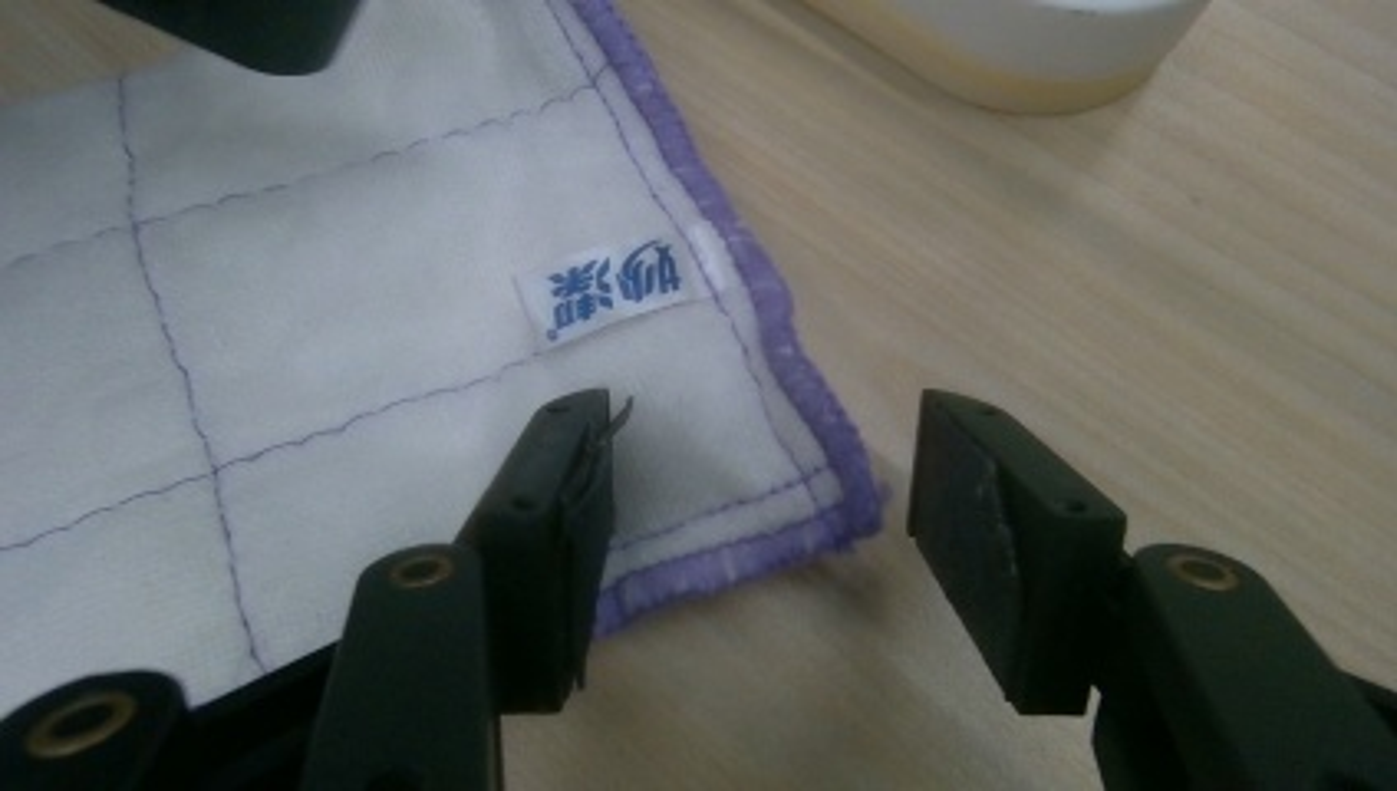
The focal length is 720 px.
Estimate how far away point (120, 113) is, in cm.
14.6
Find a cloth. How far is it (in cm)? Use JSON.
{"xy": [347, 255], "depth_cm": 13.4}
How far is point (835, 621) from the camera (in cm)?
11.3
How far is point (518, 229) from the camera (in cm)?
13.2
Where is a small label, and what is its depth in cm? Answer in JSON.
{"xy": [604, 288], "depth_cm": 11.3}
